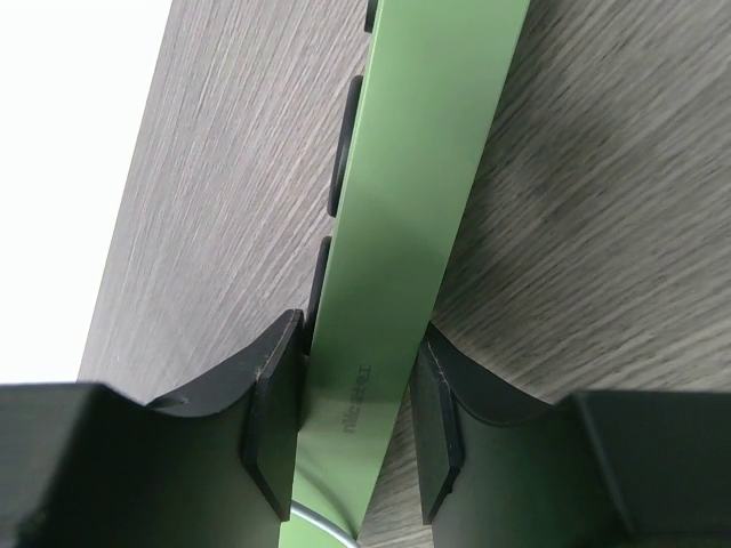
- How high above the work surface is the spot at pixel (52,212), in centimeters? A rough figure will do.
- 4 centimeters
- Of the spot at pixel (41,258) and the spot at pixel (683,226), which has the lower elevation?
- the spot at pixel (683,226)
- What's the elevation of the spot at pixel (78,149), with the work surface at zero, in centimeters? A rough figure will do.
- 3 centimeters
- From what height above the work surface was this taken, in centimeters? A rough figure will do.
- 12 centimeters
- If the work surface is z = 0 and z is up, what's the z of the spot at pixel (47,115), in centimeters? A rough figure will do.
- 5 centimeters
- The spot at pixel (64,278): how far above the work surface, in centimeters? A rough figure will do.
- 3 centimeters
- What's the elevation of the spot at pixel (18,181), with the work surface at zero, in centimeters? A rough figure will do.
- 6 centimeters
